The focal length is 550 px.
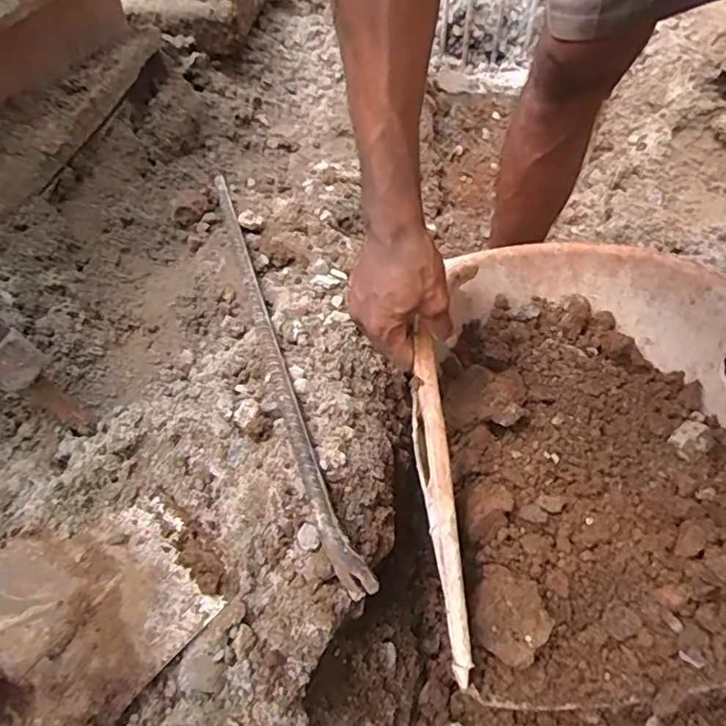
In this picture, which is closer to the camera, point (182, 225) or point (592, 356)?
point (592, 356)

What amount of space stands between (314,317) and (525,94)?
1.092 feet

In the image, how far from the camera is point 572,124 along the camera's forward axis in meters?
0.576

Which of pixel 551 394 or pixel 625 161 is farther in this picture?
pixel 625 161

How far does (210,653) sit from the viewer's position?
0.420 metres

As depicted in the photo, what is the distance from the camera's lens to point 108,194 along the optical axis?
0.759 meters

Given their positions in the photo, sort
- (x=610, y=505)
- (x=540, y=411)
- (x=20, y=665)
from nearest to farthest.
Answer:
(x=20, y=665)
(x=610, y=505)
(x=540, y=411)

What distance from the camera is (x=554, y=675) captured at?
1.381ft

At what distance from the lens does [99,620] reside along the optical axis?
423 millimetres

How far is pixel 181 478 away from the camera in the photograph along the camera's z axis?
1.635 feet

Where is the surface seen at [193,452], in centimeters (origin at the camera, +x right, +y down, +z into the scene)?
(-15.9, 8.4, 51.5)

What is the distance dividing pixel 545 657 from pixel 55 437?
18.01 inches

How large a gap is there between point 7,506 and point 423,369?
14.21 inches

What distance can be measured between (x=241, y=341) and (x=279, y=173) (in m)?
0.456

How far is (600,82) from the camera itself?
54.3 centimetres

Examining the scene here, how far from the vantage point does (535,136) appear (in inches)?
22.75

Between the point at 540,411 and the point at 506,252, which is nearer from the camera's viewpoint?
the point at 540,411

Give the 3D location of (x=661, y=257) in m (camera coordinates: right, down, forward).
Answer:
(0.303, -0.107, 0.561)

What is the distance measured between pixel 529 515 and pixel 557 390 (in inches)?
5.58

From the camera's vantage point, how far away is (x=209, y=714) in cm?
40.8

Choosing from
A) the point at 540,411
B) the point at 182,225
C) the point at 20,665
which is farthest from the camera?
the point at 182,225

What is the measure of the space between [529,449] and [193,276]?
47.0 cm

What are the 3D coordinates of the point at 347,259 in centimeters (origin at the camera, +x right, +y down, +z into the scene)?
(-2.2, -14.2, 75.7)
